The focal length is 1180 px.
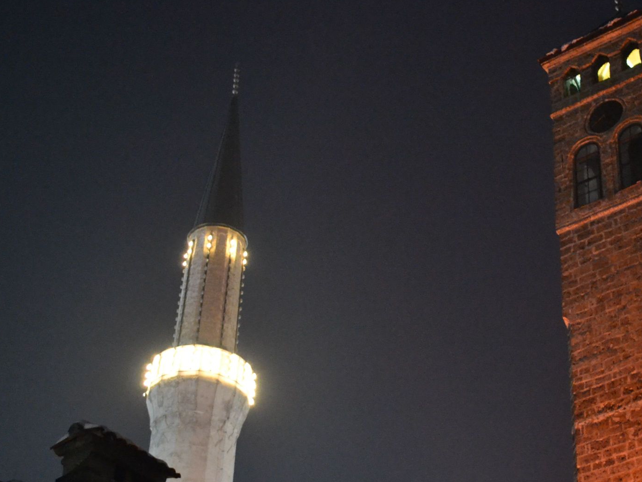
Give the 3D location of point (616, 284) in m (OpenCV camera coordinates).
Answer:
(4.15, 0.61, 16.30)

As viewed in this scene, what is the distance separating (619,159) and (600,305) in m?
2.75

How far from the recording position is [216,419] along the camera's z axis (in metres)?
30.9

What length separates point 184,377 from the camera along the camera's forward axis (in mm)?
31185

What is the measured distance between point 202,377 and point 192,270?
4.09 metres

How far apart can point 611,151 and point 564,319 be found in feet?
10.0

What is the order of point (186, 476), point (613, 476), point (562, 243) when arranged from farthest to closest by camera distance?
1. point (186, 476)
2. point (562, 243)
3. point (613, 476)

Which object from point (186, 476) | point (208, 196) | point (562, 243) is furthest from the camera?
point (208, 196)

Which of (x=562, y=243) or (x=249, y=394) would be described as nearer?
(x=562, y=243)

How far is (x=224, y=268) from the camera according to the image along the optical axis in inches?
1336

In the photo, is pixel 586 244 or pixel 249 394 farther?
pixel 249 394

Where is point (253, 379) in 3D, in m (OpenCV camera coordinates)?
(-1.88, 3.85, 32.84)

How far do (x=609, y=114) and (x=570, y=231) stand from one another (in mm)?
2537

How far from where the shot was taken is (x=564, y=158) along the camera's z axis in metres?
18.7

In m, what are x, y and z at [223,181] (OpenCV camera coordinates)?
(-3.08, -1.89, 37.93)

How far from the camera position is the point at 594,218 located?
17.3 m

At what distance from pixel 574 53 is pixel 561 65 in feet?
1.00

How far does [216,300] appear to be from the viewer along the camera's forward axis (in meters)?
33.0

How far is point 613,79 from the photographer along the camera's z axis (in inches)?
749

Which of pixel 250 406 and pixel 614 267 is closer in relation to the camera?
pixel 614 267

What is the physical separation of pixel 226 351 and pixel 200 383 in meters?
1.35

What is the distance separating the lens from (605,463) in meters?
15.0

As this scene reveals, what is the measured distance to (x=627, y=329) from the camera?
15.8m
